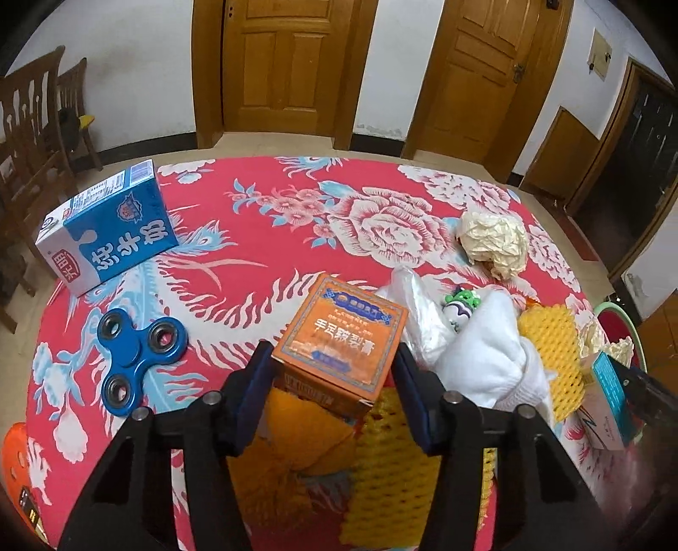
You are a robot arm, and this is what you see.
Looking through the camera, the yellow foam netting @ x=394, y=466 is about 93 mm away.
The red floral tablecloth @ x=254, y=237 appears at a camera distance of 191 mm.
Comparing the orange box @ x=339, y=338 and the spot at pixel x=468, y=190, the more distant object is the spot at pixel x=468, y=190.
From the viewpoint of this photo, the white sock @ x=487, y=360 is 81 mm away.
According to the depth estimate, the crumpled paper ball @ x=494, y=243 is 179 mm from the camera.
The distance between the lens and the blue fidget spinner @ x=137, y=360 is 112 mm.
